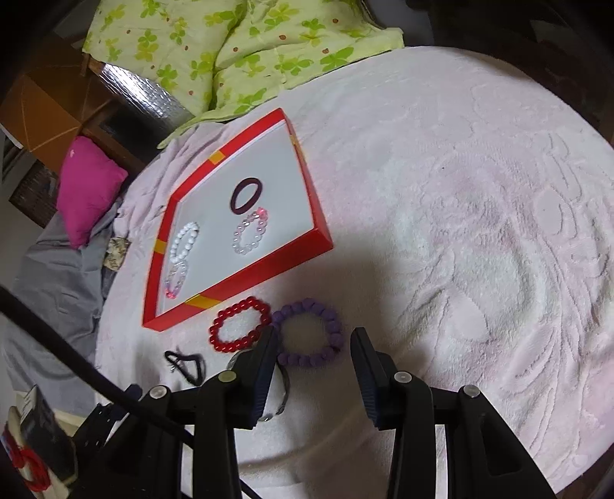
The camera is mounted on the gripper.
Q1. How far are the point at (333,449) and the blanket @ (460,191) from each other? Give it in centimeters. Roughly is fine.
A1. 21

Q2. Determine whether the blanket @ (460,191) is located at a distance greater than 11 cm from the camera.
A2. Yes.

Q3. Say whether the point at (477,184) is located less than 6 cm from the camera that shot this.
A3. No.

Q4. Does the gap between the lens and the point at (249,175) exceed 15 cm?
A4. Yes.

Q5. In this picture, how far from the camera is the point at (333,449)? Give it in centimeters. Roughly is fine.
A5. 12

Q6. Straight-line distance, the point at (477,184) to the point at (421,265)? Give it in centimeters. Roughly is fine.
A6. 9

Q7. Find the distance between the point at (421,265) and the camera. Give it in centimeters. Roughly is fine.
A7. 15

